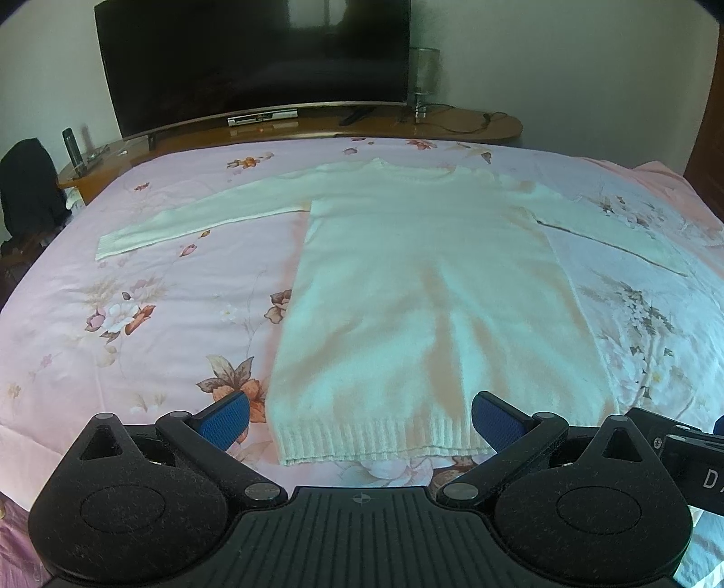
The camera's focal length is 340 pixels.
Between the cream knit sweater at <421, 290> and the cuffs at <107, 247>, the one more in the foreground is the cream knit sweater.
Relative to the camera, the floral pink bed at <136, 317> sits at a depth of 36.2 cm.
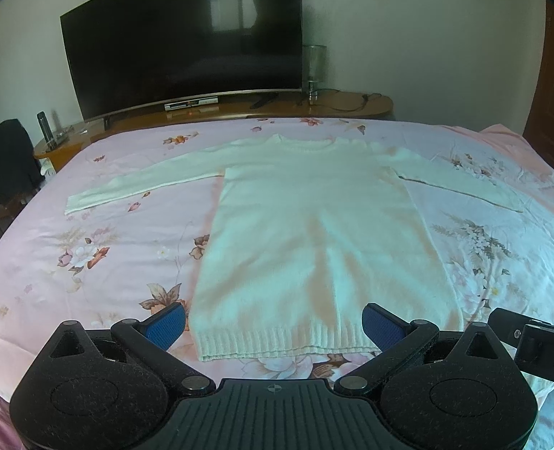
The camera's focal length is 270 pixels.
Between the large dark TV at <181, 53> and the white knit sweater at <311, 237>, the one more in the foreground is the white knit sweater.
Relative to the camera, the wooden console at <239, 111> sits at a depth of 112.4 cm.
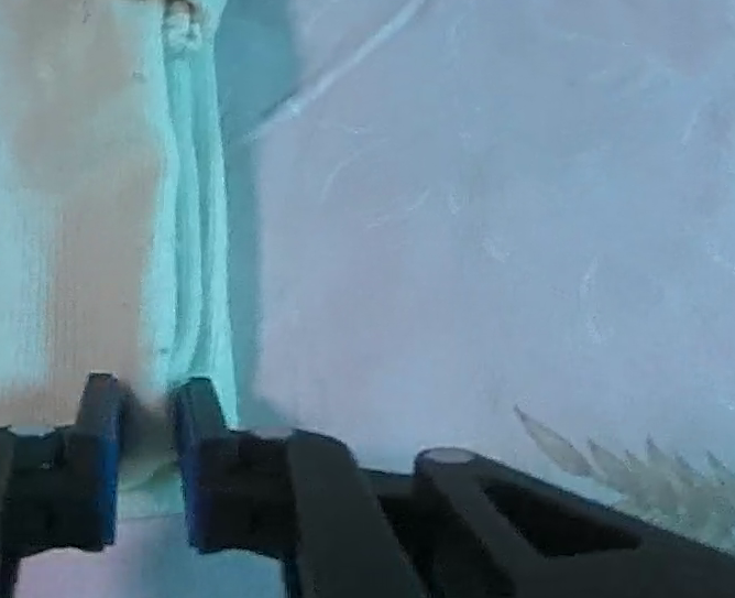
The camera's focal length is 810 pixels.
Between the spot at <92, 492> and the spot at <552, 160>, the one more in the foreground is the spot at <92, 492>.
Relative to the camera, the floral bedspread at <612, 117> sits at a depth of 23.5 cm.
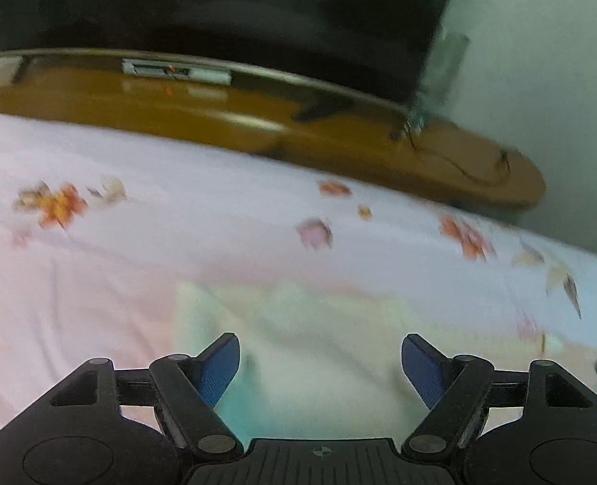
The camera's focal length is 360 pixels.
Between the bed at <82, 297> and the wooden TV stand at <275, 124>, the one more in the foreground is the bed.
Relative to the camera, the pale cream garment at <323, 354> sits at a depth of 20.8 cm.
